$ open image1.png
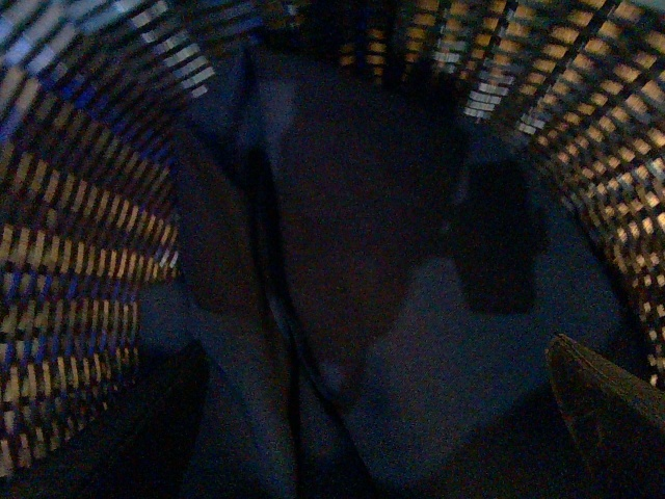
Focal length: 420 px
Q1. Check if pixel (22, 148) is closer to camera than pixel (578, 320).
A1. yes

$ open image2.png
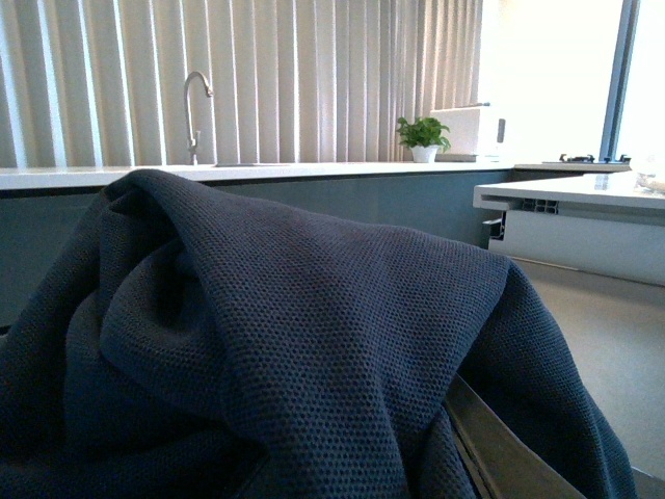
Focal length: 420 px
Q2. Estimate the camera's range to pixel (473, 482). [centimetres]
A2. 6.1 centimetres from the camera.

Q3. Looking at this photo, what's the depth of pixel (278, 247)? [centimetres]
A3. About 7.9 centimetres from the camera.

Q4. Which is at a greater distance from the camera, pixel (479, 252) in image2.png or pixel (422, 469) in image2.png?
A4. Pixel (479, 252) in image2.png is the more distant one.

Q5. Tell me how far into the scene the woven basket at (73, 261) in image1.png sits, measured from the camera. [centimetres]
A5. The camera is 21.0 centimetres from the woven basket at (73, 261) in image1.png.

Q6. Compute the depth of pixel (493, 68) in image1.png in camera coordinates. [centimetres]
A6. Its depth is about 22.0 centimetres.

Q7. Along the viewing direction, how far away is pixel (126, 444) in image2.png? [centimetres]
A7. Approximately 8.0 centimetres.

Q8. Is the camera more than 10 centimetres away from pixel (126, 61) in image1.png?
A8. yes

